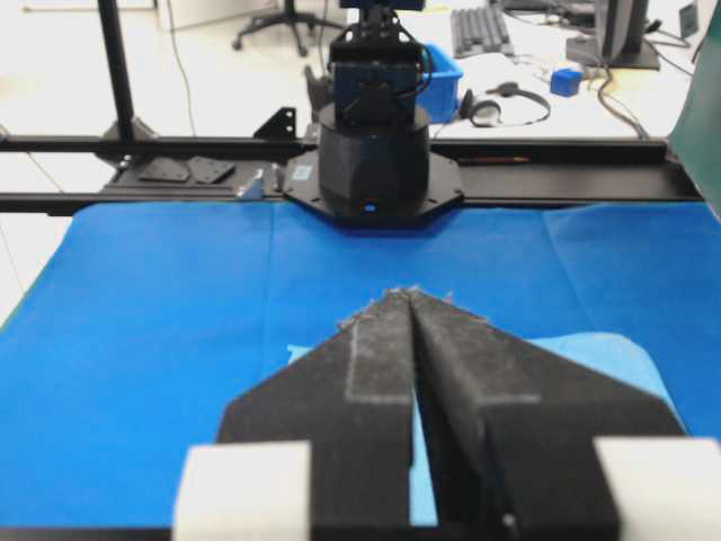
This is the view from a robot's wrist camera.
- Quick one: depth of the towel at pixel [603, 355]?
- 60.9 cm
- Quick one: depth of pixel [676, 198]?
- 86.6 cm
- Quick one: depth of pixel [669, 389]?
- 57.4 cm
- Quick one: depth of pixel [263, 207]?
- 84.5 cm
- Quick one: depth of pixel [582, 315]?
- 66.3 cm
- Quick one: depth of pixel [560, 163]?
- 94.8 cm
